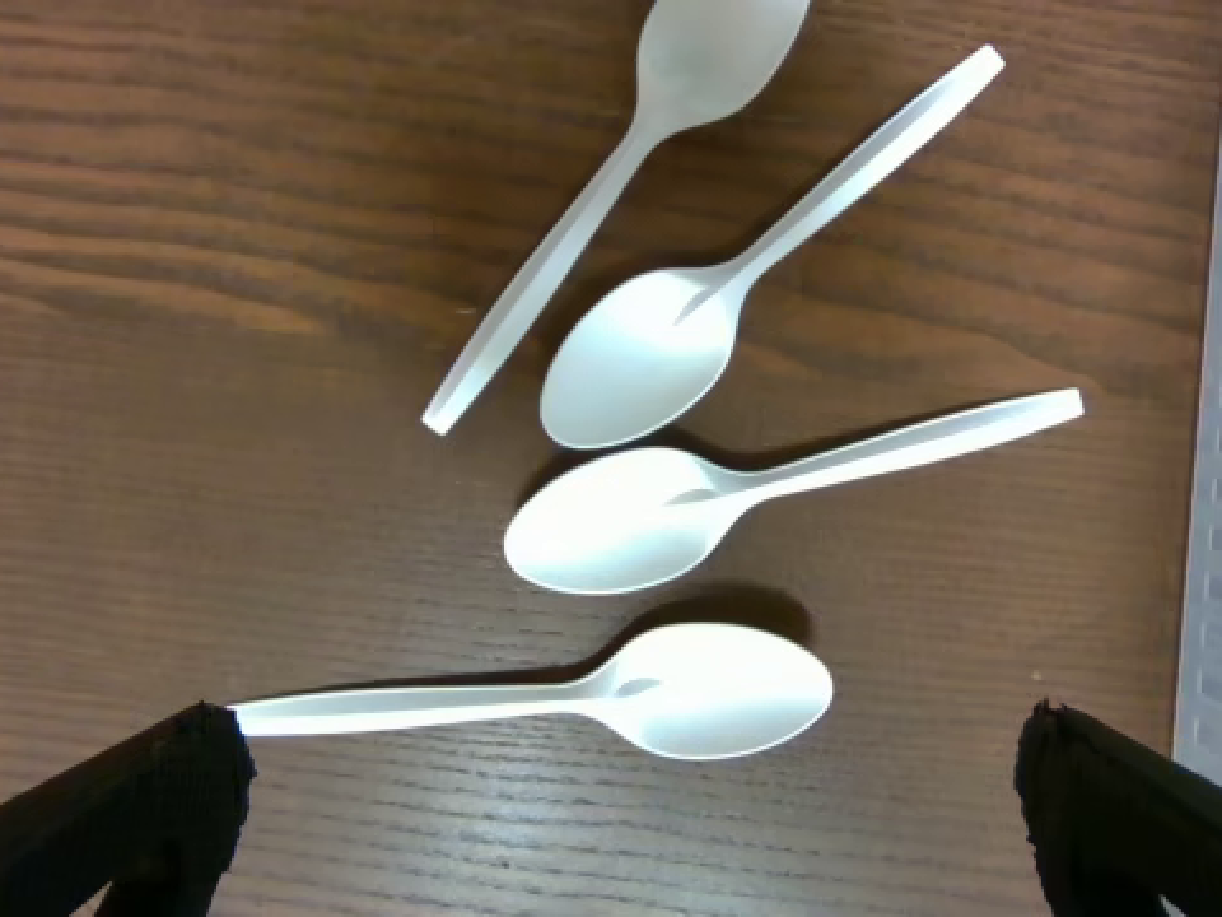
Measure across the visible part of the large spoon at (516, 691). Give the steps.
True size ≈ 13.8 cm
Edge pixels: (332, 691), (831, 691)
Apparent size = 831 − 332 = 499 px
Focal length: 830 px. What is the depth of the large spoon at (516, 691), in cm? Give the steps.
Distance = focal length × true size ÷ apparent size = 830 × 13.8 ÷ 499 = 23.0 cm
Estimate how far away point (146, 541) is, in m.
0.229
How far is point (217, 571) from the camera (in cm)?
23.0
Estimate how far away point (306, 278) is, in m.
0.229
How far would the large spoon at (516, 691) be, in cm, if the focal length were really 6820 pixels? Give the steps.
Distance = focal length × true size ÷ apparent size = 6820 × 13.8 ÷ 499 = 188.6 cm
